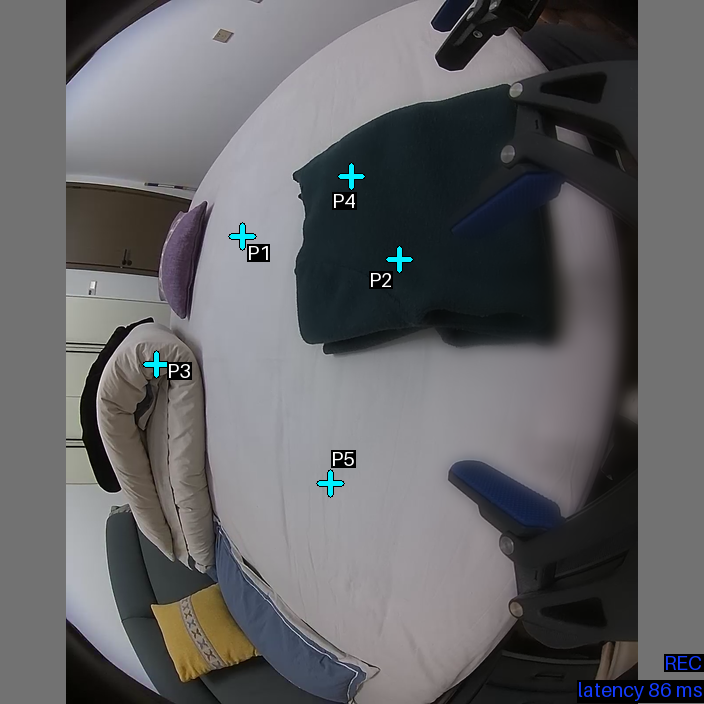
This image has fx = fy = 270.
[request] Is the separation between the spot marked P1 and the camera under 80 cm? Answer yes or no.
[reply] Yes.
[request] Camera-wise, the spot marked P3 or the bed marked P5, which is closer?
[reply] The bed marked P5 is the nearer one.
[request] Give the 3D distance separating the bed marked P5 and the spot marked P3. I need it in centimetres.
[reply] It comes to 55.1 cm.
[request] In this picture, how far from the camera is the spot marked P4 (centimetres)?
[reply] 24.3 cm or so.
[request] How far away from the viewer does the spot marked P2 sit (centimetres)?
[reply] 21.0 cm from the camera.
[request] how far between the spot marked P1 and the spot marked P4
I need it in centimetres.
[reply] It's about 35.4 cm.
